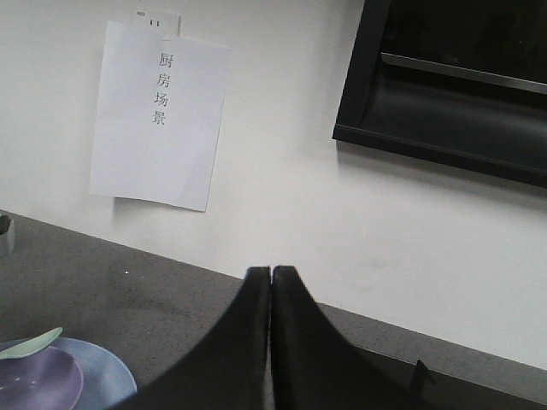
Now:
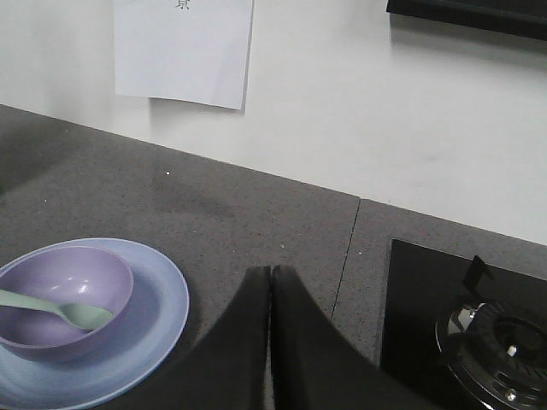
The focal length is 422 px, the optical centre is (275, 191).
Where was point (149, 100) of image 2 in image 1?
[115, 199]
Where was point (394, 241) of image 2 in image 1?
hidden
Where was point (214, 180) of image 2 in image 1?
[172, 280]
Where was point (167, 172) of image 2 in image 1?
[126, 272]
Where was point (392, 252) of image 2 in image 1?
hidden
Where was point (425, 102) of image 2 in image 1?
[369, 214]
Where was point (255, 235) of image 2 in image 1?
hidden
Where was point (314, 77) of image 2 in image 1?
[272, 188]
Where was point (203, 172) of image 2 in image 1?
[163, 272]
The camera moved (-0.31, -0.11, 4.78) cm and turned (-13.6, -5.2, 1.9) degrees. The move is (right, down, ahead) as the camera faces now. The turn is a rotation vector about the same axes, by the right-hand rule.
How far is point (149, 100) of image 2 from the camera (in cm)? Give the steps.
Same point in image 1: (115, 199)
Lens distortion: small
Corrected for the turn = (115, 199) rotated by (13.6, 5.2, -1.9) degrees = (153, 103)
Shift in x = 153 - 149 = 4 px, too small to triangulate
Depth by eye ≈ 77.0 cm
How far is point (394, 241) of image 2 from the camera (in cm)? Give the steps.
Same point in image 1: hidden, so can't triangulate
Depth by eye ≈ 62.8 cm
